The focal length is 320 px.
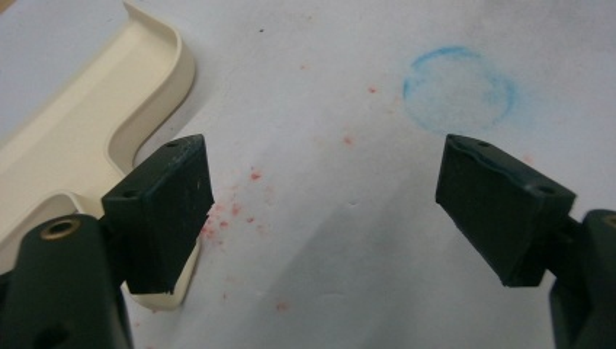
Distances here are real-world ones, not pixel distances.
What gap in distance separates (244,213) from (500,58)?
134mm

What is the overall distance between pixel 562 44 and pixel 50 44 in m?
0.34

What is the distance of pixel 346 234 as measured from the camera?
0.13 meters

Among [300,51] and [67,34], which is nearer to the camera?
[300,51]

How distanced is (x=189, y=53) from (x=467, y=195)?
0.545 ft

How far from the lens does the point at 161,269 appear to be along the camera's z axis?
0.08m

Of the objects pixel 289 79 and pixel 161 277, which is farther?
pixel 289 79

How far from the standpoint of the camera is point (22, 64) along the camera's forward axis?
0.806 feet

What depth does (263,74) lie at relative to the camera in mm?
174

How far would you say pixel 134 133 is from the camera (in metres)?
0.16

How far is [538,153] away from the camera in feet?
0.40

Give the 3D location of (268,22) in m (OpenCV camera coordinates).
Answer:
(-0.024, -0.093, 0.192)

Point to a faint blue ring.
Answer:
(459, 89)

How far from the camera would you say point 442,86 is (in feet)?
0.47

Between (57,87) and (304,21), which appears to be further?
(57,87)

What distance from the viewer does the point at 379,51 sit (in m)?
0.16

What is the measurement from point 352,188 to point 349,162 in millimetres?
12

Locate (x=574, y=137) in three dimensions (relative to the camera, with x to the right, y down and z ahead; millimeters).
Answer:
(102, -14, 119)
